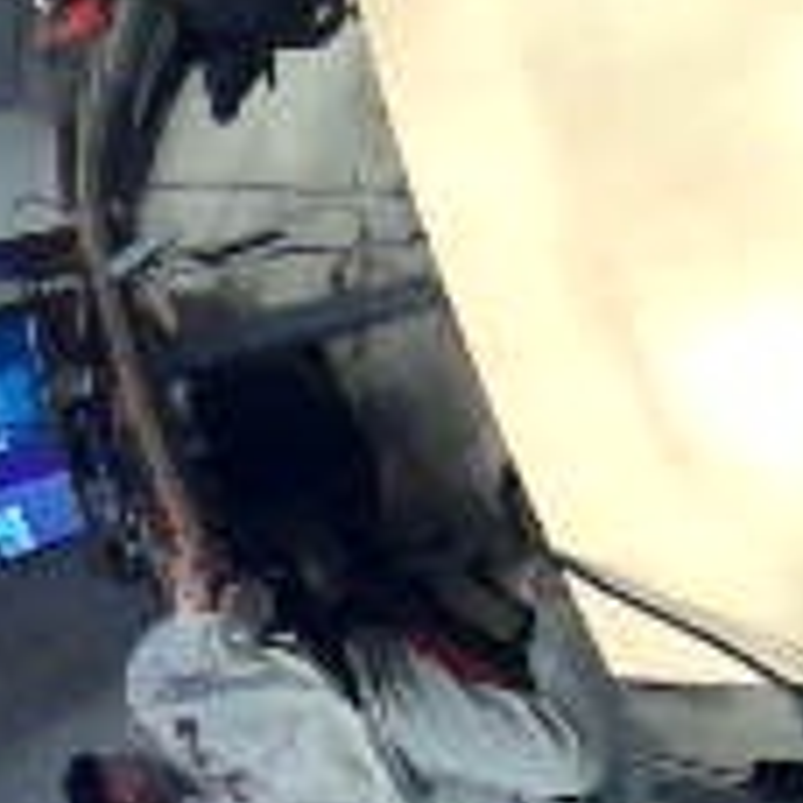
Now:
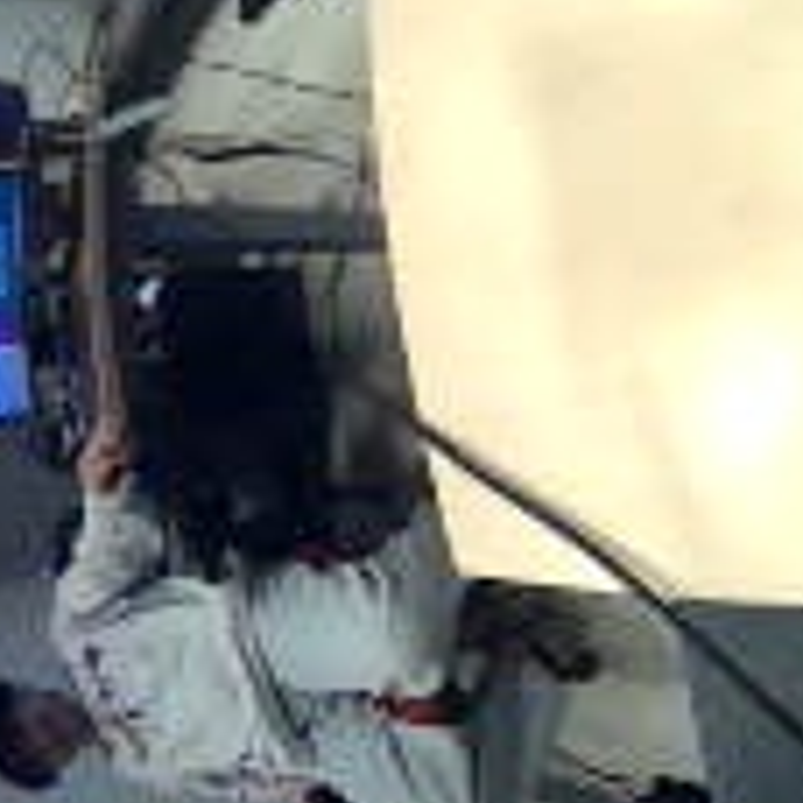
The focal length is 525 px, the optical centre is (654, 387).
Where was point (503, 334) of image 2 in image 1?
[636, 503]
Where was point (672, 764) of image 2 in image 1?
[770, 747]
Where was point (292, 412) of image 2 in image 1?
[341, 477]
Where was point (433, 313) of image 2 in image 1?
[560, 483]
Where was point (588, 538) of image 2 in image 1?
[734, 648]
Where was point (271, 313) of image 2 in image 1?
[301, 387]
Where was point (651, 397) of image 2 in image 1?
[780, 549]
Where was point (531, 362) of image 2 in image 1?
[667, 524]
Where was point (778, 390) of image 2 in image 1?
out of view
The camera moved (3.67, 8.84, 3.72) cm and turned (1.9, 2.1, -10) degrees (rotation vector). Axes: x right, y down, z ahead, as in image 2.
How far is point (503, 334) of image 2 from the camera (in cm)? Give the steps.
Same point in image 1: (636, 503)
Lens distortion: small
Corrected for the turn = (636, 503) rotated by (-1.9, -2.1, 10) degrees = (595, 515)
Shift in y = 515 - 334 = 181 px
Pixels from centre = 515 - 387 = 128 px
Depth = (focal length · move down - pixels from centre · move ahead) / shift = (525 · 8.84 - 128 · 3.72) / 181 = (4641 - 476.16) / 181 = 4164.84 / 181 = 23.0 cm
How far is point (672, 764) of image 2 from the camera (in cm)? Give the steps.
Same point in image 1: (770, 747)
Lens distortion: too large to triangulate
Depth ≈ 124.2 cm
